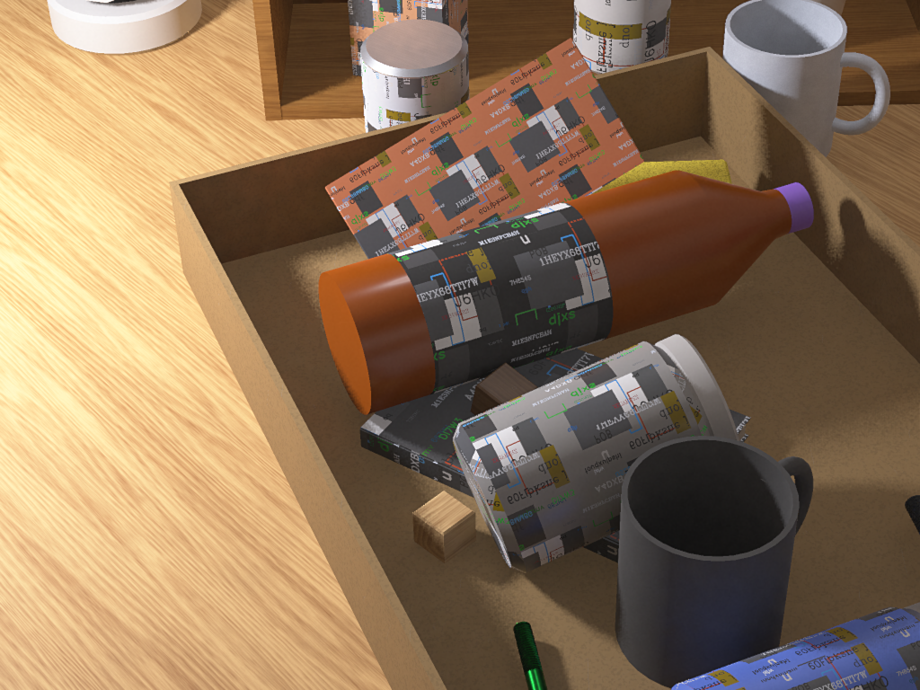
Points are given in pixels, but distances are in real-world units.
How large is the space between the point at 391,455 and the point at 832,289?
325mm

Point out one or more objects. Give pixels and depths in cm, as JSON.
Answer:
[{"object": "box", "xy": [490, 158], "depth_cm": 112.9}, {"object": "bottle", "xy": [545, 282], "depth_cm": 104.1}]

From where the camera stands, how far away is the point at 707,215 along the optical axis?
1073 mm

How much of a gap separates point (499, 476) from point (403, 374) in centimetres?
12.0

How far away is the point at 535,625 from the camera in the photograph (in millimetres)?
959

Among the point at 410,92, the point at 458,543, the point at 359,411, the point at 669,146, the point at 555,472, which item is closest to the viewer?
the point at 555,472

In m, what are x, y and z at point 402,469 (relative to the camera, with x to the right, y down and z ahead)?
(-0.034, 0.074, 1.054)

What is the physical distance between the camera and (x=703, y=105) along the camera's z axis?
1.297 meters

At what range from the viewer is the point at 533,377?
42.93 inches

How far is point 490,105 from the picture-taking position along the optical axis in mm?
1127

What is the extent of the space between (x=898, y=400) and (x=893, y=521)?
0.344ft

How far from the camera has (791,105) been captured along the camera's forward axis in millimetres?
1246

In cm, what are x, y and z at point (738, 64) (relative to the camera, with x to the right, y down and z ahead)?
(19.5, -19.7, 124.7)

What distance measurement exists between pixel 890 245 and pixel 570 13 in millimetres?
428

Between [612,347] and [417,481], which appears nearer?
[417,481]

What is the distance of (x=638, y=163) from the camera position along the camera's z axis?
1134 mm

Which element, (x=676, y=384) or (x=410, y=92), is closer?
(x=676, y=384)

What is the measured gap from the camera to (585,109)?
1.131 m
